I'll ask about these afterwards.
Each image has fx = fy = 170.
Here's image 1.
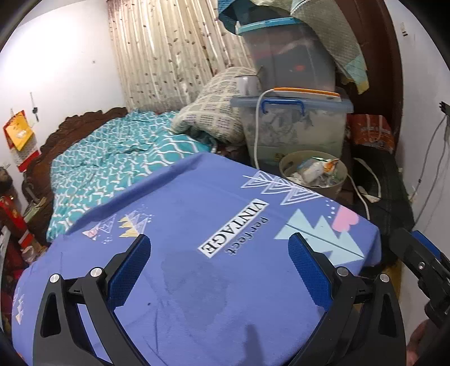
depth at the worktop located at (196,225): 36.1 cm
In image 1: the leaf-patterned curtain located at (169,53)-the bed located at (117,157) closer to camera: the bed
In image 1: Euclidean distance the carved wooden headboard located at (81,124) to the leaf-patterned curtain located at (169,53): 135.1 cm
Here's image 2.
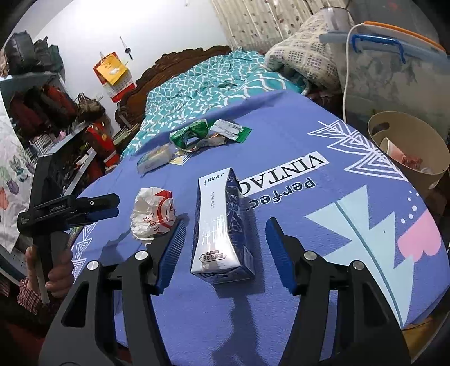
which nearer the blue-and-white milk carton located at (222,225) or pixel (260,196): the blue-and-white milk carton located at (222,225)
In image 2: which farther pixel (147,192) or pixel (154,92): pixel (154,92)
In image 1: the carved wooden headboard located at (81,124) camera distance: 150.1 cm
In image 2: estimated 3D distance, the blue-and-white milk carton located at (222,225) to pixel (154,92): 214.6 cm
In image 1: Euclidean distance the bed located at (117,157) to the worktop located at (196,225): 99.7 cm
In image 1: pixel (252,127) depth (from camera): 65.4 cm
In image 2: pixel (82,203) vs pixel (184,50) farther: pixel (184,50)
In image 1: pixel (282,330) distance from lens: 15.5 cm
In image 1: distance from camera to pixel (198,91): 140.5 cm
